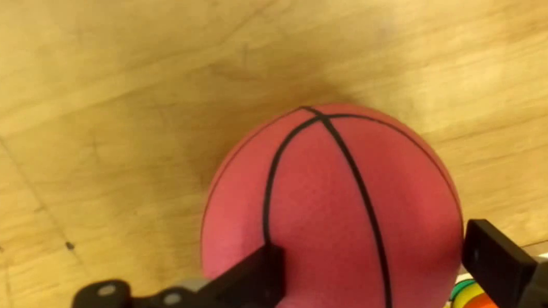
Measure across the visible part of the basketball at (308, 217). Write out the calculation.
Physical span ≈ 10.5 cm
Endpoints: (201, 228), (459, 203)
Span in the image = √((459 − 201)² + (228 − 203)²) = 259 px
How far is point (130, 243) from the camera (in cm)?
24.1
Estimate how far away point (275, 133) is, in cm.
15.2
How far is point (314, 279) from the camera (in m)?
0.138
